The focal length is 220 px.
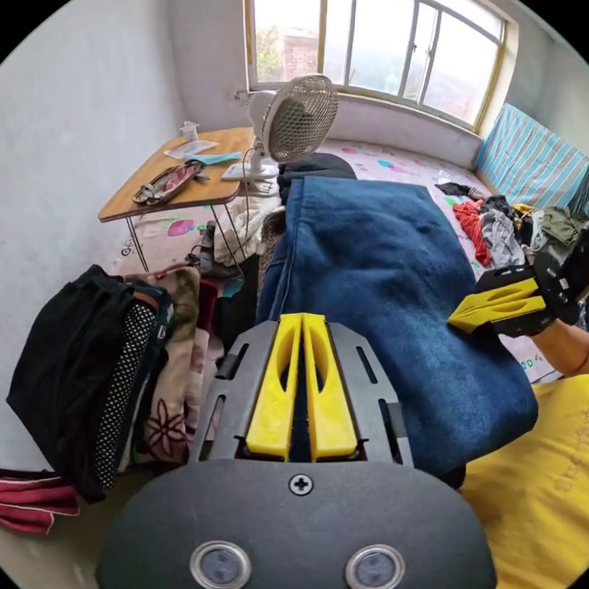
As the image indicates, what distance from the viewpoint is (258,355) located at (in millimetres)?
90

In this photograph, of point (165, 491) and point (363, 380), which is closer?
point (165, 491)

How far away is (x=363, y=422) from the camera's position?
63 millimetres

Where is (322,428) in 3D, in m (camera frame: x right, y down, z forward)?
(0.009, 0.043, 0.062)

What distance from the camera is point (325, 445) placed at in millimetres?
57

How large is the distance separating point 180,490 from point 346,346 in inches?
3.33

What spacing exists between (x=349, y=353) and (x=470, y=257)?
137.9 cm

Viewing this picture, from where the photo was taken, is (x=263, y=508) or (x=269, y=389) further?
(x=269, y=389)

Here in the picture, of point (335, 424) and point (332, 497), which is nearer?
point (332, 497)

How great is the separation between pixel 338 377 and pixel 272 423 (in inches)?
1.25

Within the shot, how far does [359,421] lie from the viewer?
0.063 m

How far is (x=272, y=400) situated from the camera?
0.236ft

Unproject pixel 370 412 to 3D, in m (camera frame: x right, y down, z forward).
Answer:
(0.027, 0.040, 0.066)

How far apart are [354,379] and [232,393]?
47 mm

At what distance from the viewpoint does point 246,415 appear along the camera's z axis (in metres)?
0.065

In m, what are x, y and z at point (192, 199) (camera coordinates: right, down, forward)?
(-0.311, -0.299, 0.606)

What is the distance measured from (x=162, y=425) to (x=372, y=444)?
1.924 feet

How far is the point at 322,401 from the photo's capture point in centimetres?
7.1

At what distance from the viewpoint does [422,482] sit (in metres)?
0.038

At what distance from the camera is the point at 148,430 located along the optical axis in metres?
0.403

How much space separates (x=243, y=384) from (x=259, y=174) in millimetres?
774
